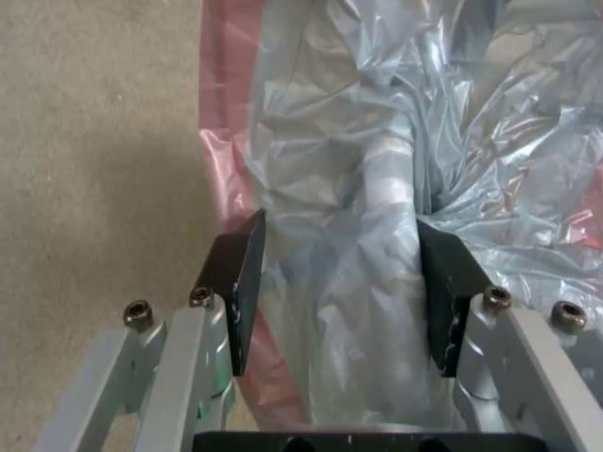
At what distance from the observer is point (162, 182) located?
34.4 cm

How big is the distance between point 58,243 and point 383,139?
0.321m

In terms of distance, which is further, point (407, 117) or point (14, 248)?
point (14, 248)

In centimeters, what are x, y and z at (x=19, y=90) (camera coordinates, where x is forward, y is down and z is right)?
(31.0, -10.0, -28.1)

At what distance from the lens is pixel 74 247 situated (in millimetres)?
299

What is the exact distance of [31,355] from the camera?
0.268 metres

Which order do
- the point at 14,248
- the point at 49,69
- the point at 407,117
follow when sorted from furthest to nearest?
the point at 49,69 → the point at 14,248 → the point at 407,117

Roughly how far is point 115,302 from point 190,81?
0.211m

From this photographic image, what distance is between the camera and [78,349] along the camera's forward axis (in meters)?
0.282

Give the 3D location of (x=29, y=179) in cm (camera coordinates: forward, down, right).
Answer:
(29.7, -3.2, -26.1)

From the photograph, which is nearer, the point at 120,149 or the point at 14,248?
the point at 14,248

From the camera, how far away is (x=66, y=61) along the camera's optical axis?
1.090 feet

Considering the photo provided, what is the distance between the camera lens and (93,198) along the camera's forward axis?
0.314 metres

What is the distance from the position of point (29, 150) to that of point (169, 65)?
15.8cm

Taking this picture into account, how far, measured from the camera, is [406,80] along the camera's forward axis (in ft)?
0.380

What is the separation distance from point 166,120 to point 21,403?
0.240m

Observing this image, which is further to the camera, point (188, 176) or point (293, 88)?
point (188, 176)

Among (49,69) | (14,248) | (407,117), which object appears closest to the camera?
(407,117)

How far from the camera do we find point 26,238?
0.286m

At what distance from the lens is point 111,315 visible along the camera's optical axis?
0.977 feet

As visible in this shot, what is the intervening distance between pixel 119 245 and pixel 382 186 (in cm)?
29.7

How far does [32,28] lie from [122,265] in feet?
0.700

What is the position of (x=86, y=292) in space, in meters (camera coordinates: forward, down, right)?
(0.294, 0.049, -0.204)
